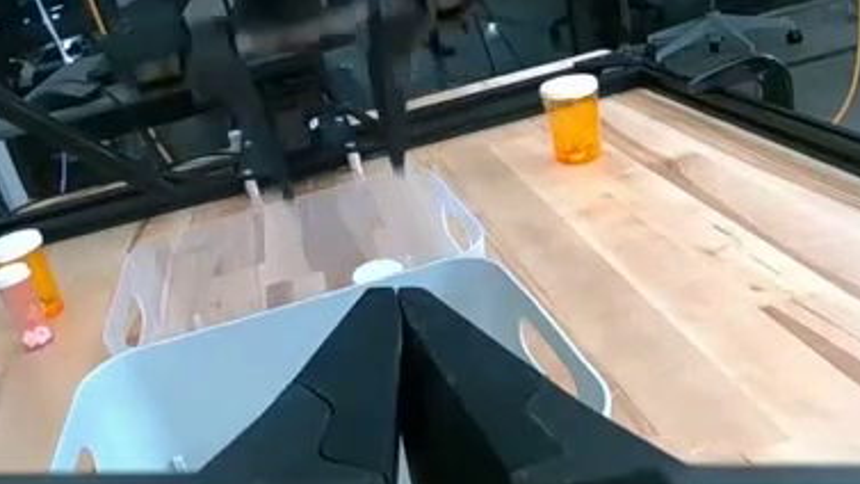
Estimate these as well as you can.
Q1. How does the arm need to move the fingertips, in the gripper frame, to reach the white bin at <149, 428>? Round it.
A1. 10 cm to the left / 17 cm down / 18 cm forward

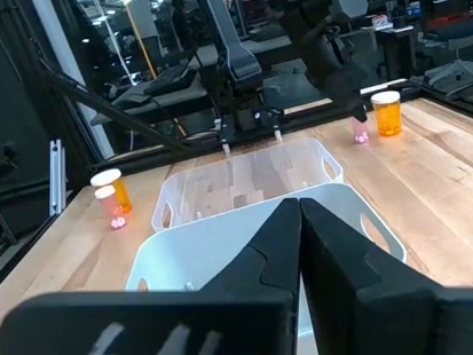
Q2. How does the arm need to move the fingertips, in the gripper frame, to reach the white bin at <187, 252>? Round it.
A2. 8 cm to the left / 15 cm down / 19 cm forward

